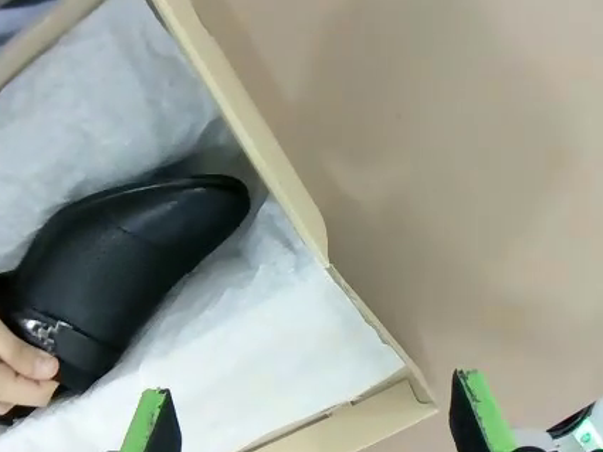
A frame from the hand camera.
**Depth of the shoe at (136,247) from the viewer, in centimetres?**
32.1 cm

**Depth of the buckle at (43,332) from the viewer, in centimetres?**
32.6 cm

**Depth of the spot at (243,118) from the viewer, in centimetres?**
28.4 cm

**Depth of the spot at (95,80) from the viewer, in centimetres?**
29.3 cm

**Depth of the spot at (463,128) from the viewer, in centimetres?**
39.0 cm

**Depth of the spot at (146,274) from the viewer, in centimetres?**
33.1 cm

